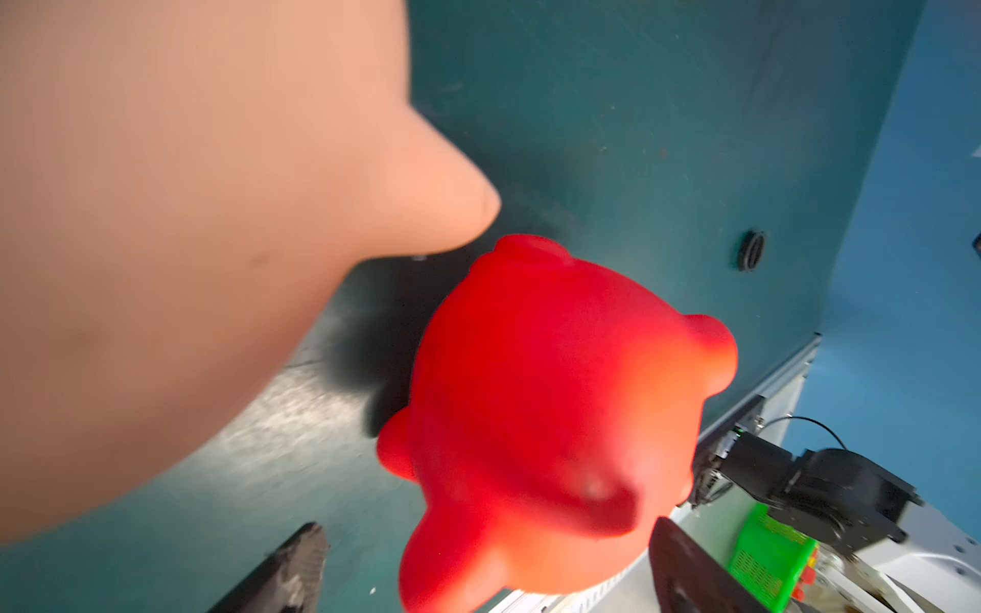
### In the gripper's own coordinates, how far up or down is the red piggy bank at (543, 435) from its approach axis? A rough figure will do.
up by 2 centimeters

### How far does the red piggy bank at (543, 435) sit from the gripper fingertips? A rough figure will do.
3 centimeters

